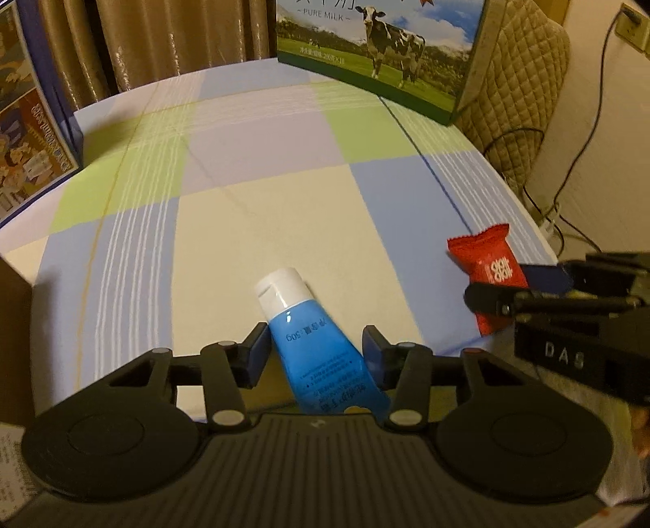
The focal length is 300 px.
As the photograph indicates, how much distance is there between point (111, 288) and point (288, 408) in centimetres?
14.9

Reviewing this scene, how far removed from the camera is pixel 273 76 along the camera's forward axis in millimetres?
358

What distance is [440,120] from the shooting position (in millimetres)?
302

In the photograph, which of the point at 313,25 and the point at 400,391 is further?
the point at 313,25

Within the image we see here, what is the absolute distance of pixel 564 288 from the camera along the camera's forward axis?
141mm

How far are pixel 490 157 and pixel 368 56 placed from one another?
1.451 feet

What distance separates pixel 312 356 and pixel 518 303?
10.7 cm

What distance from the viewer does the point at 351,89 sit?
13.36 inches

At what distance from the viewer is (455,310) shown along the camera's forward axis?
183 millimetres

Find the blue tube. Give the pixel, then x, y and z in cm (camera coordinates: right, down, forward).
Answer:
(321, 353), at (0.2, 4.3, 13.3)

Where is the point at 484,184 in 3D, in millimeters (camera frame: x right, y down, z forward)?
(159, -70, 253)

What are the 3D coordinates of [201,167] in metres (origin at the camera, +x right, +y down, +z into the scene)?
(-0.104, -0.081, 0.250)

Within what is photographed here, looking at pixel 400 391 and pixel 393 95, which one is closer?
pixel 400 391

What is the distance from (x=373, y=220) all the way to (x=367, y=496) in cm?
19.8

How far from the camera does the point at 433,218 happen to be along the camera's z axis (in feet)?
0.741

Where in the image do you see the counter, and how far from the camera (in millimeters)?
(252, 211), 223 millimeters

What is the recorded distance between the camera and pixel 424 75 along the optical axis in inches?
10.76

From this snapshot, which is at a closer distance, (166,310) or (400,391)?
(400,391)

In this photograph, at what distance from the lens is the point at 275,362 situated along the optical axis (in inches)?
6.35
